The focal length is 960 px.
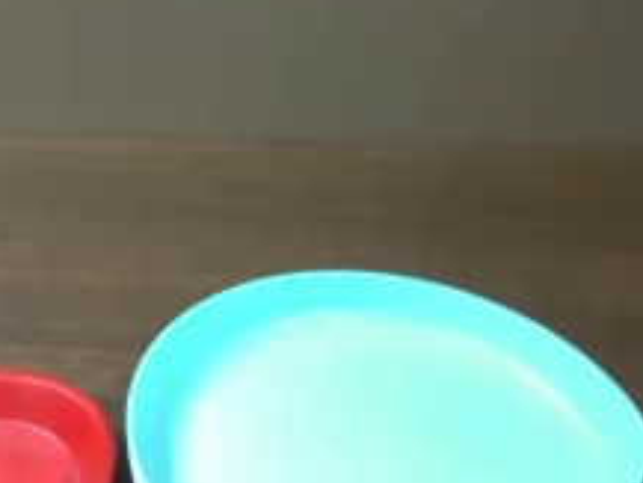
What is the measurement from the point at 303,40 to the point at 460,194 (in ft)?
0.451

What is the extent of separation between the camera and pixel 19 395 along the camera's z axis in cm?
37.5

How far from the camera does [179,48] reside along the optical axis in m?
0.604

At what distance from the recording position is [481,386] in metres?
0.407

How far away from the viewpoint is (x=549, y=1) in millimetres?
605

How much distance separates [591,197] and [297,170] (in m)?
0.169

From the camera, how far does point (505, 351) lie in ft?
1.366

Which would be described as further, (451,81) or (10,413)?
(451,81)

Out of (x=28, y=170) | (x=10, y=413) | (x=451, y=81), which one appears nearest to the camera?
(x=10, y=413)

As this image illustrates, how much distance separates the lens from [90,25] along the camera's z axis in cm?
59.2

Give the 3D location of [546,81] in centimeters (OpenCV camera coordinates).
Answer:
(13.9, -10.2, 63.1)

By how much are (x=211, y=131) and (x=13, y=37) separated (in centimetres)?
14.4

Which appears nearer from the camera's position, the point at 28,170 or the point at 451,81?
the point at 28,170

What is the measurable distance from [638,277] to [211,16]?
11.27 inches

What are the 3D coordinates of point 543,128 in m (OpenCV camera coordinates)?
(0.140, -0.074, 0.648)

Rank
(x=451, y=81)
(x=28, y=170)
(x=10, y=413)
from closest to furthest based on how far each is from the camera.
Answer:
(x=10, y=413) < (x=28, y=170) < (x=451, y=81)

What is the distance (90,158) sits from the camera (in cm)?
59.6

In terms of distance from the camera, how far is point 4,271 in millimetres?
475

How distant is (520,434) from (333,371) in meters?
0.074

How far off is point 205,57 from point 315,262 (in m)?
0.180

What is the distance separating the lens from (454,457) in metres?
0.377

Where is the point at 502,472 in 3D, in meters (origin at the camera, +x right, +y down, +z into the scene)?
(0.064, 0.083, 0.374)
